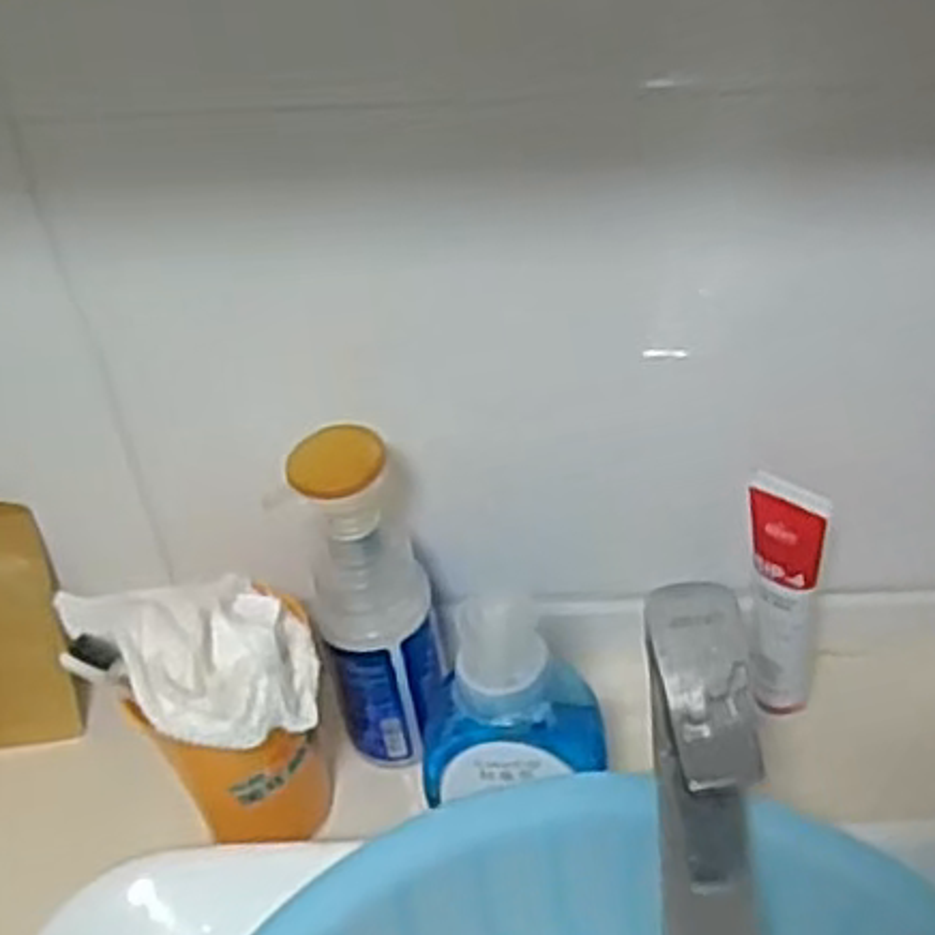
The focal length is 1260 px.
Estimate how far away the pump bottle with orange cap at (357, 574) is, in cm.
62.0
